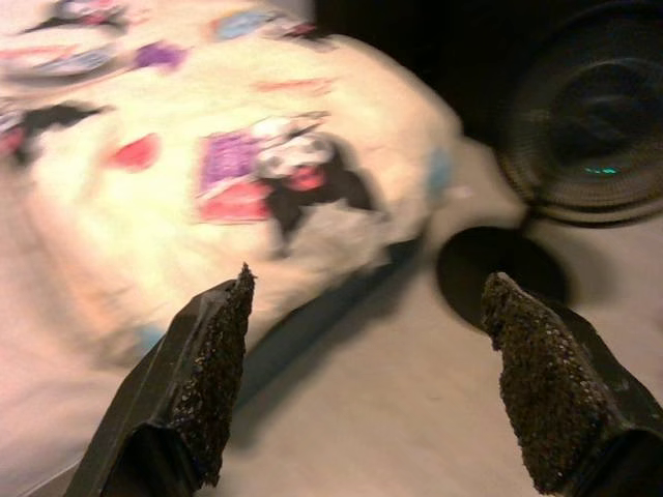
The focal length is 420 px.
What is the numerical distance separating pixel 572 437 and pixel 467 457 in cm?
84.8

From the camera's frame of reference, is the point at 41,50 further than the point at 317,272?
Yes

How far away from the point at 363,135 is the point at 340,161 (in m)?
0.07

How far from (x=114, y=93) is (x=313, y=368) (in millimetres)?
661

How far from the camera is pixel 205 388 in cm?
7.2

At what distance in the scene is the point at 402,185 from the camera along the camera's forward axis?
68.3cm

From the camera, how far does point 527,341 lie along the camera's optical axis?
90mm

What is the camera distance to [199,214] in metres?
0.56

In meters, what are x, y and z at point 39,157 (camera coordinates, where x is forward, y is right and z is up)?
(0.640, -0.447, 0.127)

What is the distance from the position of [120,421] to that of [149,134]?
26.92 inches

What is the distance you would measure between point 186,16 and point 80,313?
78.4 cm

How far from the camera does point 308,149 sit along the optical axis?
62.9cm

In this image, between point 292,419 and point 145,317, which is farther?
point 292,419

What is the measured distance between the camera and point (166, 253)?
0.52 m

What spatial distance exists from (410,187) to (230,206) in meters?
0.30

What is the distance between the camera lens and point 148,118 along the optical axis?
70.4 centimetres

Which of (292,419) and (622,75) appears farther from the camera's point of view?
(292,419)

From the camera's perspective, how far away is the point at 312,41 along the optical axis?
861 millimetres

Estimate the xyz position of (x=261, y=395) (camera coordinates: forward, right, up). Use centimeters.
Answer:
(86.9, -14.7, -31.9)

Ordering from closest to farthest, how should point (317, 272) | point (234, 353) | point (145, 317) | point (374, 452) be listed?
point (234, 353) → point (145, 317) → point (317, 272) → point (374, 452)

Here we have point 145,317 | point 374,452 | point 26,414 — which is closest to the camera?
point 26,414

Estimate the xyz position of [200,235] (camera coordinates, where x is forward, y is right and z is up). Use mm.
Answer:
(539, -169, 7)

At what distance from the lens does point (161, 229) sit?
540mm
